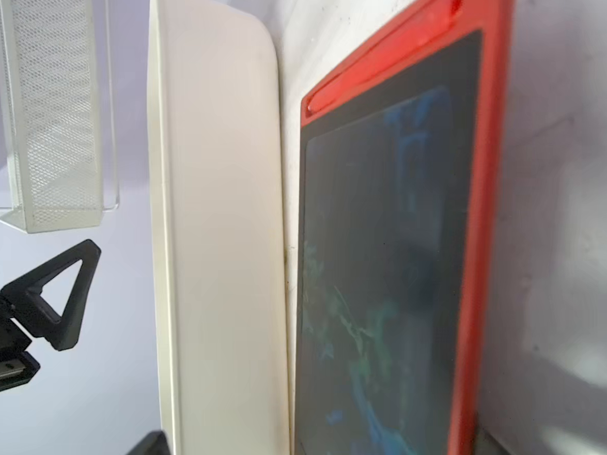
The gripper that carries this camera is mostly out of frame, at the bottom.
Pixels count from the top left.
fingertips to the tablet at (401, 118), full move in tool frame pls
A: 26 mm left, 74 mm up and 47 mm forward
B: 26 mm right, 74 mm up and 47 mm forward
C: 26 mm left, 74 mm down and 47 mm forward
D: 26 mm right, 74 mm down and 47 mm forward
B
